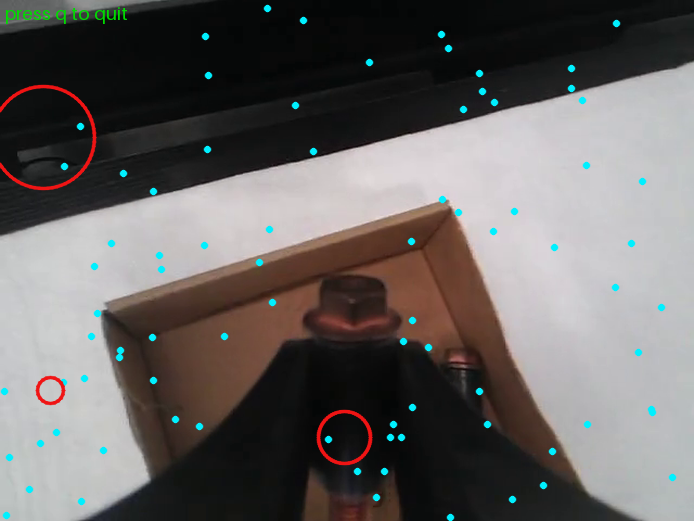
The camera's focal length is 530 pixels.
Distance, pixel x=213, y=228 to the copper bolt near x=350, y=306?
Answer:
22.1 cm
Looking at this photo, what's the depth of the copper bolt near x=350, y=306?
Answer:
10.5 cm
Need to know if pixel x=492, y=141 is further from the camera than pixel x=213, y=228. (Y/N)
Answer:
Y
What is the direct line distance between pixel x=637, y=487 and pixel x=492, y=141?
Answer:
23.0 cm
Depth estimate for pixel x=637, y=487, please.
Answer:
31.5 cm
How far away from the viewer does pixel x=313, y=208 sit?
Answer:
32.4 cm
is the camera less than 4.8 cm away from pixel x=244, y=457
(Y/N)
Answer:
N
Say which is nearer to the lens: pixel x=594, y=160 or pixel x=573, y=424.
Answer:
pixel x=573, y=424
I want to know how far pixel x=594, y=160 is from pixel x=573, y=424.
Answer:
18.4 cm
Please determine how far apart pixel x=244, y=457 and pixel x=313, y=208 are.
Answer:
25.6 cm
